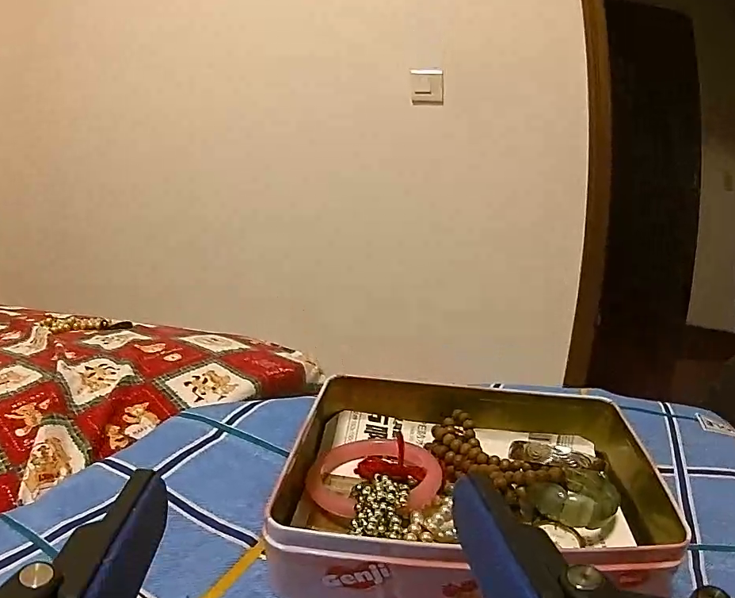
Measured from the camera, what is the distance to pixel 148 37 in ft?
4.500

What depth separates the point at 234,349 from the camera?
22.18 inches

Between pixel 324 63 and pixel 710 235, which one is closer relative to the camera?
pixel 324 63

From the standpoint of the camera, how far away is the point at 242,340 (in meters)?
0.637

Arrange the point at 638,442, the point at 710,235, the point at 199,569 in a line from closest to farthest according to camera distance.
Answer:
the point at 199,569 → the point at 638,442 → the point at 710,235

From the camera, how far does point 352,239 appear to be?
4.524ft

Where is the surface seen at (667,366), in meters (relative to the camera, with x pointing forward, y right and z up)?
(2.567, 1.855, -0.357)

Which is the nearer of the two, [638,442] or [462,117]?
[638,442]

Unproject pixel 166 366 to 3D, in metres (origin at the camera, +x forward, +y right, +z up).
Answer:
(0.454, -0.199, -0.066)

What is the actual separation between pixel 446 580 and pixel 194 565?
0.396 ft

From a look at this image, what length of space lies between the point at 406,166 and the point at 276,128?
15.56 inches

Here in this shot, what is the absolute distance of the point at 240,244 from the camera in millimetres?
1460

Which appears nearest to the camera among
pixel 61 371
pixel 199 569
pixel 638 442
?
pixel 199 569

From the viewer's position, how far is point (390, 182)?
1321 millimetres

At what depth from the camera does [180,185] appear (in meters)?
1.465

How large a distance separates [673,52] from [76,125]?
317.4 centimetres

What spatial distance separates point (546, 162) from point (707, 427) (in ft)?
3.325

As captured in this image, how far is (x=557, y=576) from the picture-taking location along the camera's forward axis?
7.2cm

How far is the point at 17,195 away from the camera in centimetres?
164.9

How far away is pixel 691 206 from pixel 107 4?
10.252 feet

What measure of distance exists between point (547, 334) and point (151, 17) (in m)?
1.618

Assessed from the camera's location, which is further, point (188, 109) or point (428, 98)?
point (188, 109)

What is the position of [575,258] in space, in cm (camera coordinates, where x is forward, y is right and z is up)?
(124.4, 56.8, 11.8)
